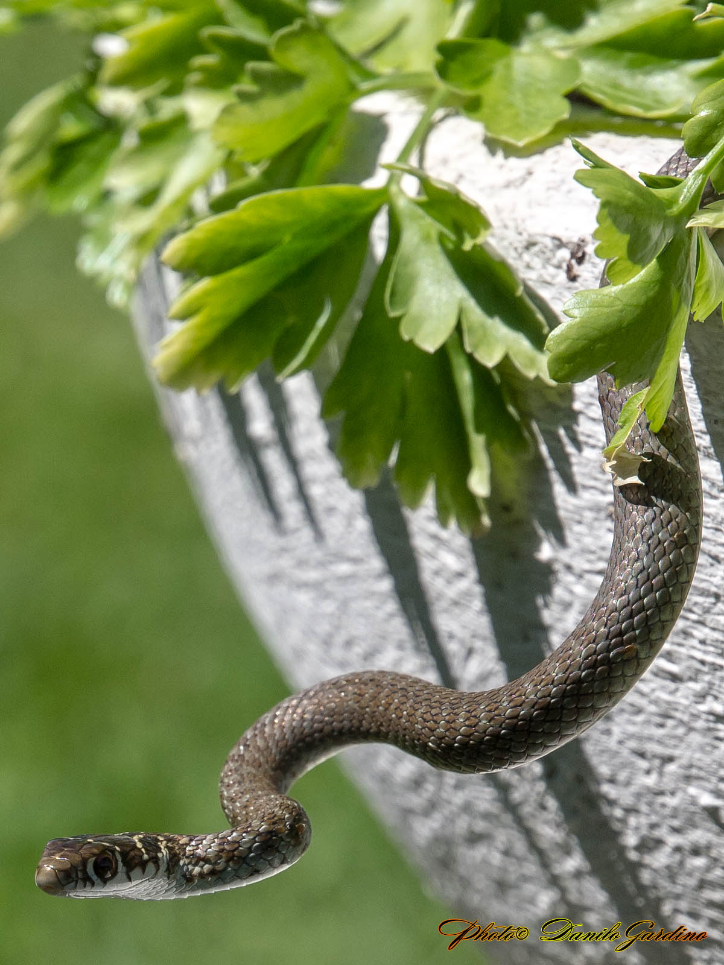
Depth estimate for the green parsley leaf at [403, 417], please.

18.9 cm.

